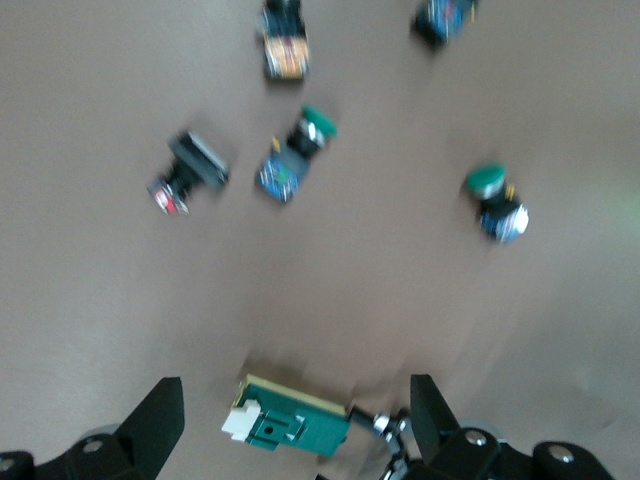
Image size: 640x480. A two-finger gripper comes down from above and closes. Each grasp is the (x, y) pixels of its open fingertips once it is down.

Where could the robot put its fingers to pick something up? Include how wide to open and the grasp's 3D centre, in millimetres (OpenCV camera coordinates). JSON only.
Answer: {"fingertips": [[249, 447], [285, 374]], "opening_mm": 87, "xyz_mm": [-55, 169, 383]}

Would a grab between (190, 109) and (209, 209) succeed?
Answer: Yes

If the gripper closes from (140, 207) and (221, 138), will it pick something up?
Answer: Yes

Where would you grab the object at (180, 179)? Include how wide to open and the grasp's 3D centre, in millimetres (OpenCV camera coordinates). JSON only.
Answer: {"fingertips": [[154, 142], [204, 197]], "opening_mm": 59, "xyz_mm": [-118, -59, 321]}

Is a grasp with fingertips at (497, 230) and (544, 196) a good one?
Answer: No

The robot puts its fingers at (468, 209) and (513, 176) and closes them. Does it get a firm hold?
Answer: Yes

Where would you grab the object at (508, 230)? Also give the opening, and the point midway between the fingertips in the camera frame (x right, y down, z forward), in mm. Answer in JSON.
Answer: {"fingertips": [[469, 217], [516, 184]], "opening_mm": 63, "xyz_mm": [179, -43, 405]}

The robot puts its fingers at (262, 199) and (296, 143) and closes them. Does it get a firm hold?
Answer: No

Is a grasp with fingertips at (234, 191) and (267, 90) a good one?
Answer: No

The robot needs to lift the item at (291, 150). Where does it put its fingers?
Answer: [[264, 132], [316, 172]]

